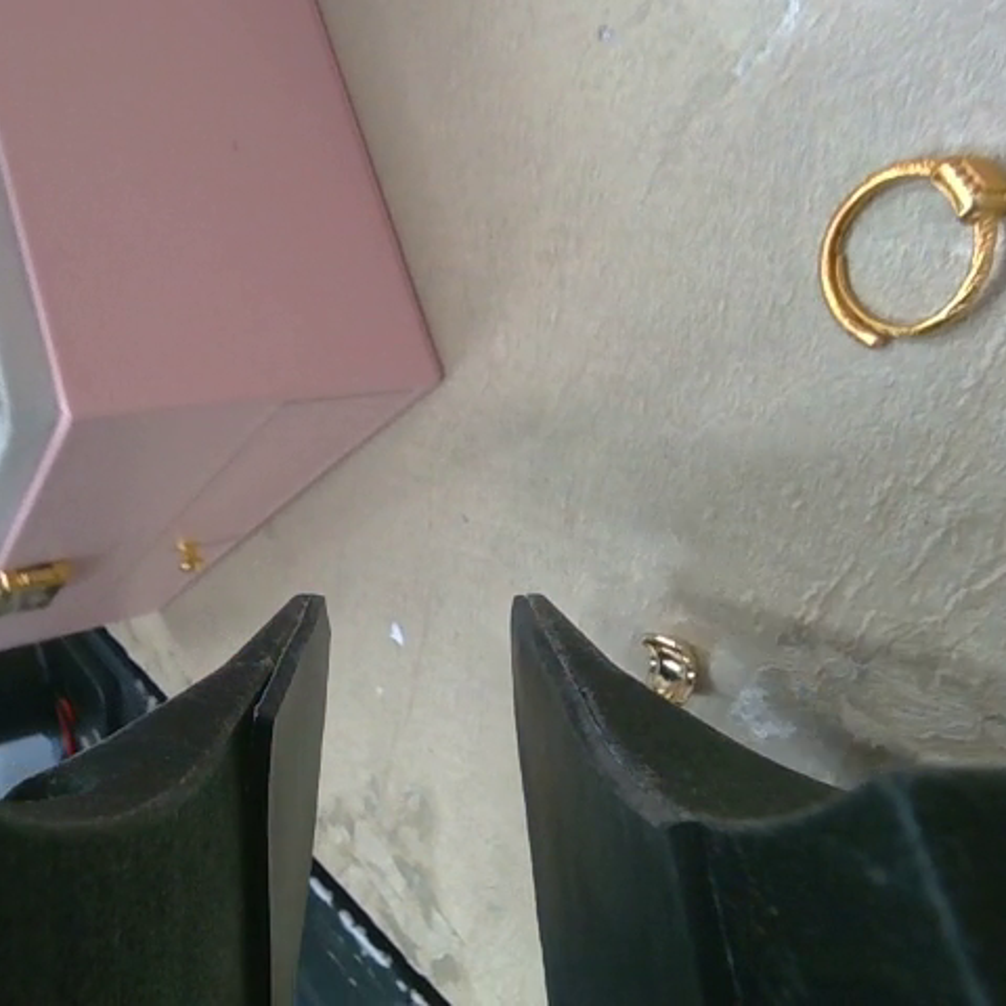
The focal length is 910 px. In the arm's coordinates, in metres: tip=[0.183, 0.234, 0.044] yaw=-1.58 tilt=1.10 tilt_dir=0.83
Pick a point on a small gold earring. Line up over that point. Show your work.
Small gold earring: pixel (669, 667)
Where the gripper would land: (582, 571)
Error right in the picture: about 0.022 m
Error up in the picture: about -0.012 m
Picture right, in the arm's axes = (cos(yaw), sin(yaw)) = (cos(-1.58), sin(-1.58)) = (-0.009, -1.000)
Picture up, in the arm's axes = (-sin(yaw), cos(yaw)) = (1.000, -0.009)
Move = error right * picture right + error up * picture up = 0.022 * (-0.009, -1.000) + (-0.012) * (1.000, -0.009) = (-0.012, -0.022) m
Target = tip + move = (0.183, 0.234) + (-0.012, -0.022) = (0.171, 0.212) m
Distance to move = sqrt((-0.012)^2 + (-0.022)^2) = 0.025 m
Lined up to begin with (within 0.02 m)? 0.025 >= 0.02, so no
